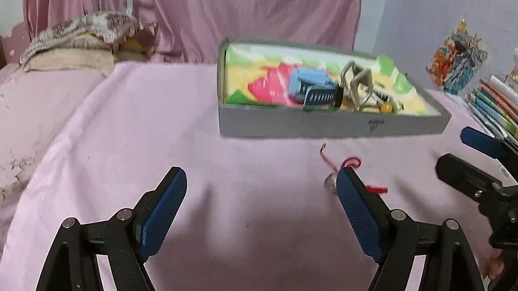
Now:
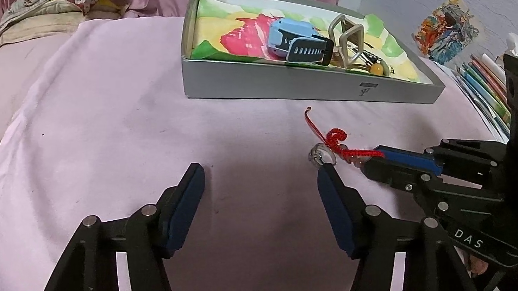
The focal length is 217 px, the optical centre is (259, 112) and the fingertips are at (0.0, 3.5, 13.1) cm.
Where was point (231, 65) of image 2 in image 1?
[259, 110]
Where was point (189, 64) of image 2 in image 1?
[225, 109]
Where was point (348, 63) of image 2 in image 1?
[360, 103]
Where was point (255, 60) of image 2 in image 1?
[278, 106]
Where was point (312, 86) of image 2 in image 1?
[326, 126]
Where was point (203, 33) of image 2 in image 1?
[231, 81]
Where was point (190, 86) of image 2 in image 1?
[225, 127]
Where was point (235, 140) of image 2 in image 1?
[261, 172]
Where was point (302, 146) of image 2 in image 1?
[318, 176]
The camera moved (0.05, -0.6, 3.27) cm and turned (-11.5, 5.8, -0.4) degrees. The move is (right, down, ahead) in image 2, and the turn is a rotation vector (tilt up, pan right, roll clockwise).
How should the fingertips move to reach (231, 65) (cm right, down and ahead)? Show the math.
Match in image 1: (259, 110)
Lens distortion: small
Corrected for the turn = (259, 110) rotated by (11.5, -5.8, 0.4) degrees = (237, 66)
Parallax in x = 237 - 231 = 6 px, too small to triangulate
Estimated depth ≈ 14.8 cm
Right of the camera = (x - centre x) × depth / focal length = (231 - 259) × 14.8 / 217 = -1.9 cm
Down from the camera = (y - centre y) × depth / focal length = (65 - 112) × 14.8 / 217 = -3.2 cm
From the fingertips = (right, down, depth) - fingertips = (-1.9, -3.2, 14.8) - (0.0, 3.5, 13.1) = (-1.9, -6.7, 1.7) cm
Between the fingers? no
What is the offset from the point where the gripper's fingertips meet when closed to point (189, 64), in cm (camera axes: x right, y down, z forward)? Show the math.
Match in image 1: (225, 109)
Lens distortion: too large to triangulate
Estimated depth ≈ 14.1 cm
Right of the camera ≈ -4.8 cm
Down from the camera ≈ -3.3 cm
From the fingertips = (right, down, depth) - fingertips = (-4.8, -3.3, 14.1) - (0.0, 3.5, 13.1) = (-4.8, -6.8, 1.0) cm
Between the fingers? no
